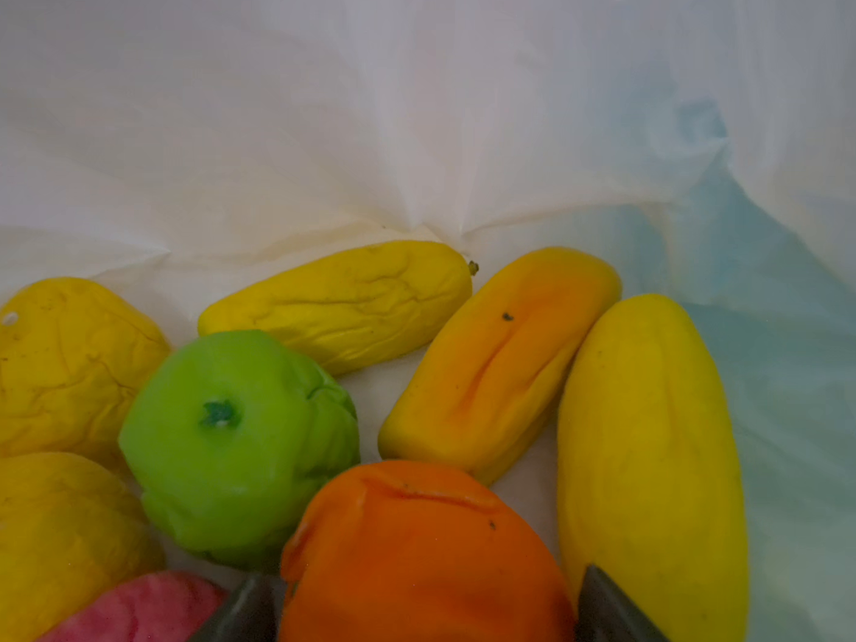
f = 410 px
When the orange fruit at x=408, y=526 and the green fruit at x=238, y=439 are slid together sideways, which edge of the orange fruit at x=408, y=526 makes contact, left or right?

left

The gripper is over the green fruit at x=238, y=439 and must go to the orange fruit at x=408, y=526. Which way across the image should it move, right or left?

right

